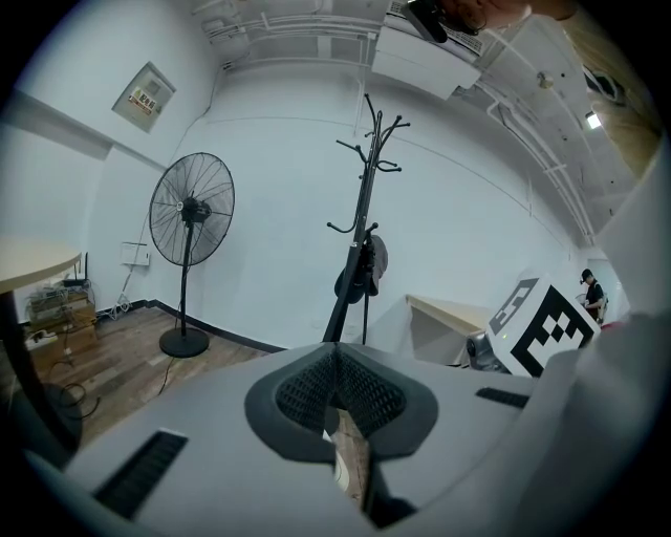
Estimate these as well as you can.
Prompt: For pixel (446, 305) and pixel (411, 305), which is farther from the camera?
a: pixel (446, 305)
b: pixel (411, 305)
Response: b

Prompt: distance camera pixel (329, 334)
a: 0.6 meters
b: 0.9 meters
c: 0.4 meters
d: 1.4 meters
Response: a

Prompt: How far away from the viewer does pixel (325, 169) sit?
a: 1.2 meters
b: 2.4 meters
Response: a

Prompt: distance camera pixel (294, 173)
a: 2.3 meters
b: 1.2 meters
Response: b

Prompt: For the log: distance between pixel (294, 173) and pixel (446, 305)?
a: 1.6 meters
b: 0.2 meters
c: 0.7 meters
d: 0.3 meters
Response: a

